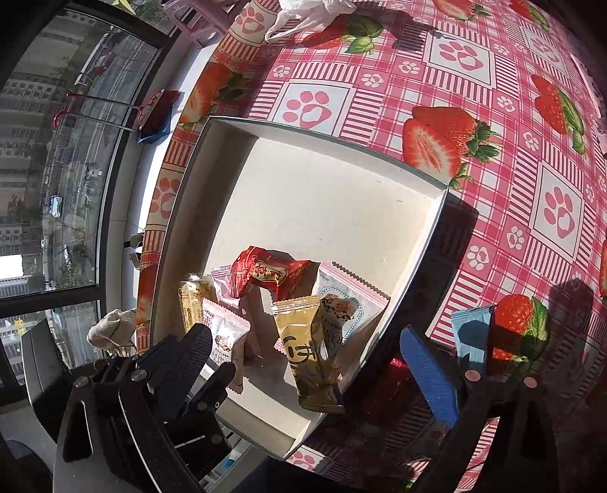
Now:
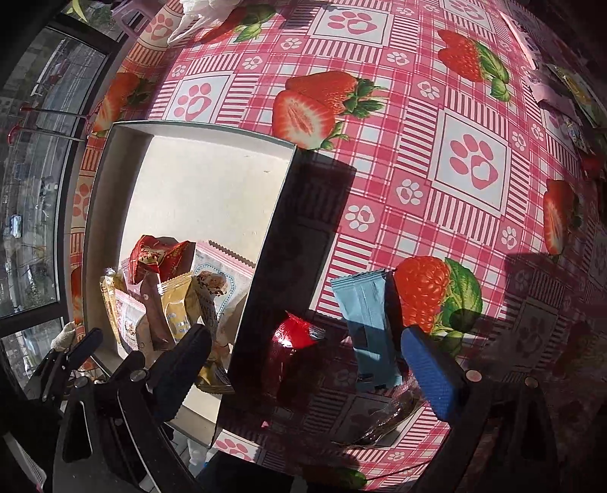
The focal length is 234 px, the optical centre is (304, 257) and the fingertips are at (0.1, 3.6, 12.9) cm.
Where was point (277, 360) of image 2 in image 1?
[392, 383]
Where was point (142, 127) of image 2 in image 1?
[246, 126]
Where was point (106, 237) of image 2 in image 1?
[190, 239]
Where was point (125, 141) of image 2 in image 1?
[220, 138]
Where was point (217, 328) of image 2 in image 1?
[337, 352]
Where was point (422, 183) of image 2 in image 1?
[525, 230]
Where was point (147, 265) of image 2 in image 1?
[261, 282]
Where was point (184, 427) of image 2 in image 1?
[257, 440]
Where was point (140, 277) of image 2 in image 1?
[246, 292]
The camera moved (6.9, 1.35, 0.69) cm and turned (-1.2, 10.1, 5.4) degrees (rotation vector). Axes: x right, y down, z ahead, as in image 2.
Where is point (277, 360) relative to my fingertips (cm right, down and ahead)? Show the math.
Match in image 1: (392, 383)
Lens distortion: too large to triangulate
Depth ≈ 17.0 cm
Right of the camera ≈ -2.1 cm
Down from the camera ≈ 8.0 cm
Offset = (right, down, depth) − fingertips = (-2.1, 8.0, 17.0) − (0.1, 3.6, 12.9) = (-2.2, 4.4, 4.1) cm
Between the fingers? no
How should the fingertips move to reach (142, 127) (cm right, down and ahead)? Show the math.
Match in image 1: (246, 126)
Lens distortion: too large to triangulate
Depth ≈ 16.0 cm
Right of the camera ≈ -15.8 cm
Down from the camera ≈ -12.7 cm
Offset = (right, down, depth) − fingertips = (-15.8, -12.7, 16.0) − (0.1, 3.6, 12.9) = (-15.9, -16.3, 3.1) cm
Between the fingers? no
